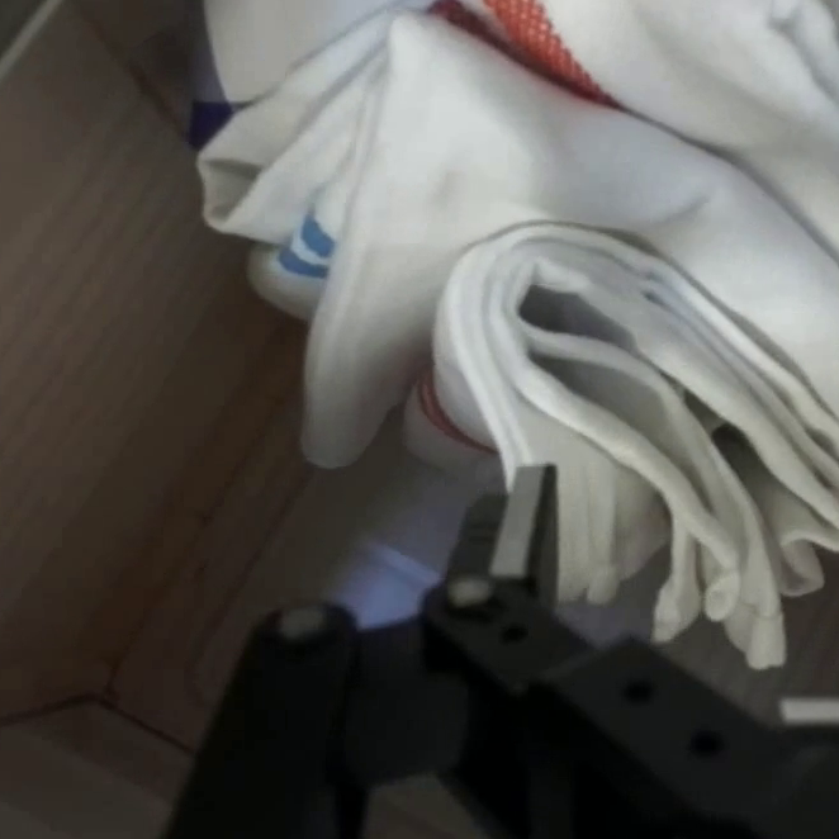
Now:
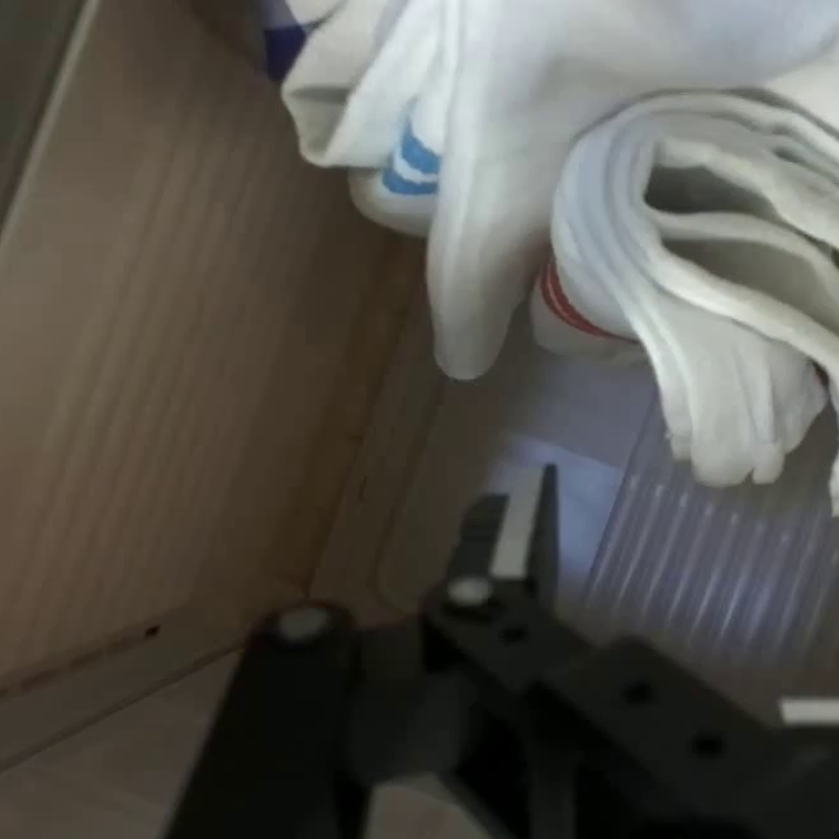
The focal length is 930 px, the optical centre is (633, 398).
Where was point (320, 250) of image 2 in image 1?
[206, 322]
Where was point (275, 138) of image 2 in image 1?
[183, 203]
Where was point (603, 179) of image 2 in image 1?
[484, 287]
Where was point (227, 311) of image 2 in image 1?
[95, 361]
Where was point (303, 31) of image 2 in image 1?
[230, 108]
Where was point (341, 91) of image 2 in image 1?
[254, 168]
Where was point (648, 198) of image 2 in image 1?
[521, 312]
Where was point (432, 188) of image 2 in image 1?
[324, 271]
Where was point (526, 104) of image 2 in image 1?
[422, 207]
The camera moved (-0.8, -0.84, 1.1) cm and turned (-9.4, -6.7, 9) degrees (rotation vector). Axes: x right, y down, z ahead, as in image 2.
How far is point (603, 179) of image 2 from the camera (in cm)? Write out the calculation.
Same point in image 1: (484, 287)
Lens distortion: small
With the camera's turn undone = (484, 287) rotated by (9.4, 6.7, -9) degrees = (563, 148)
Parallax in x = 563 − 603 = -40 px
Pixels from centre = 563 − 633 = -70 px
Depth = (focal length × move right − pixels from centre × move ahead) / parallax = (930 × (-0.8) − (-70) × 1.1) / (-40) = (-744 − (-77)) / (-40) = -667 / (-40) = 16.7 cm
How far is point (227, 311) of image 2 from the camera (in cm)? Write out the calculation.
Same point in image 1: (95, 361)
Lens distortion: small
With the camera's turn undone = (95, 361) rotated by (9.4, 6.7, -9) degrees = (215, 286)
Parallax in y = 286 − 311 = -25 px
Pixels from centre = 286 − 398 = -112 px
Depth = (focal length × move down − pixels from centre × move ahead) / parallax = (930 × (-0.84) − (-112) × 1.1) / (-25) = (-781.2 − (-123.2)) / (-25) = -658 / (-25) = 26.3 cm
